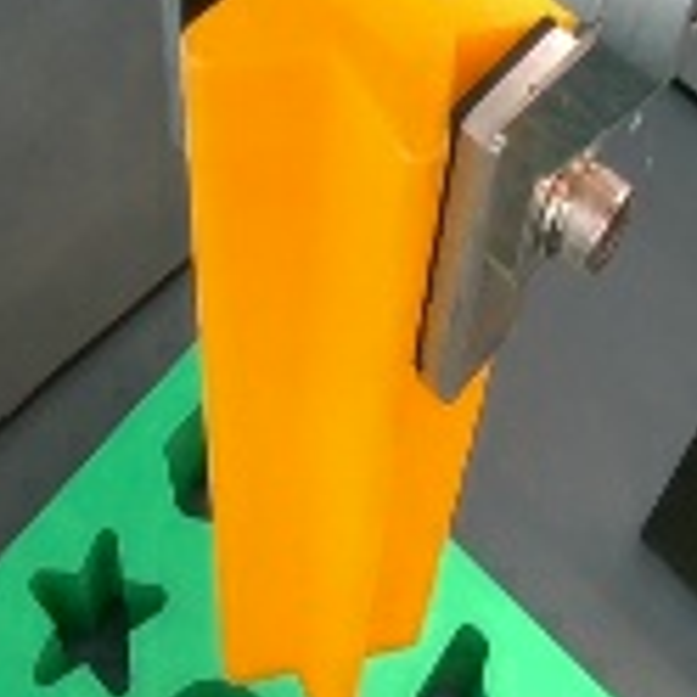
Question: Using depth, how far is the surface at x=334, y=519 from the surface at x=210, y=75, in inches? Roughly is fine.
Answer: Around 3 inches.

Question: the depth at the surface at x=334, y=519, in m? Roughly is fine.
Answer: 0.17 meters or so.

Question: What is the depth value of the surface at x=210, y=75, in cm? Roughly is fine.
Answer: That's 12 centimeters.

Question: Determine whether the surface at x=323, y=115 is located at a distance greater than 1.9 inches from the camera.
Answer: yes

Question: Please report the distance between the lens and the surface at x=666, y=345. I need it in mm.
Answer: About 503 millimeters.

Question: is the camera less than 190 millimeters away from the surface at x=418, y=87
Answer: yes

